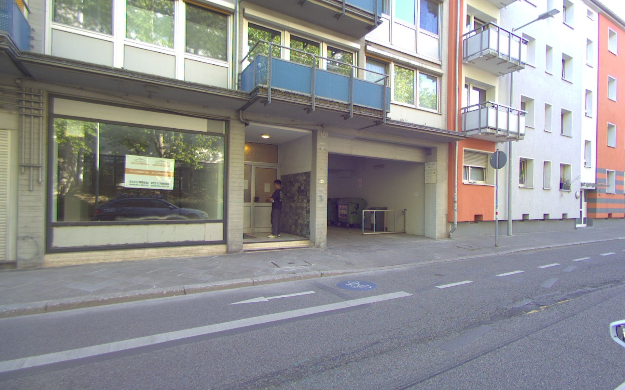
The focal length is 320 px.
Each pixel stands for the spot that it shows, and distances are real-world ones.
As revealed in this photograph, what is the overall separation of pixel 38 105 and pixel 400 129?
29.7ft

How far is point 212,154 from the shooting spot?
355 inches

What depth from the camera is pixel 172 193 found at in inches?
728

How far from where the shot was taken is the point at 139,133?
320 inches

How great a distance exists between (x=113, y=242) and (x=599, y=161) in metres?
24.9

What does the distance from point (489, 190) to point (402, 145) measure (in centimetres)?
476

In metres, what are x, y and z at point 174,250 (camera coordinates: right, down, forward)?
(-3.31, 1.20, 7.59)

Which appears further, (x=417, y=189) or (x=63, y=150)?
(x=417, y=189)

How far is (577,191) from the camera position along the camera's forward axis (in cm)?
1879

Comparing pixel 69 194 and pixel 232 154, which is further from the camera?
pixel 69 194

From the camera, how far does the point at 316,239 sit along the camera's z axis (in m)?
9.44

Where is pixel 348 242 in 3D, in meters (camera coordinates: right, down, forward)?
(1.08, 1.37, 10.14)

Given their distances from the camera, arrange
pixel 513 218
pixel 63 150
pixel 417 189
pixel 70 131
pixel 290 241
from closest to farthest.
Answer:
pixel 70 131 → pixel 290 241 → pixel 63 150 → pixel 417 189 → pixel 513 218

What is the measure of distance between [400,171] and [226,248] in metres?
8.54

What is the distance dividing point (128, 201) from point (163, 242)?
14.0 metres

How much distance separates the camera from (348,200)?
15.2 m

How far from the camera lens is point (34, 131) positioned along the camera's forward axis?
6210mm

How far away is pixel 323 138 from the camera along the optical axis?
9.56 meters

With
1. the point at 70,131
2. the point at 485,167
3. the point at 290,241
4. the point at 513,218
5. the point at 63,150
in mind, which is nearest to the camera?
the point at 70,131

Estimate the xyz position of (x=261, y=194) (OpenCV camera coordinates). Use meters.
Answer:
(-1.87, -0.10, 11.23)

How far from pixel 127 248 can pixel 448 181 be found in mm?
10769

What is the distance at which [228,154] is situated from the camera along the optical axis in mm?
8152

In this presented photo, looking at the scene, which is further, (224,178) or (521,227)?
(521,227)
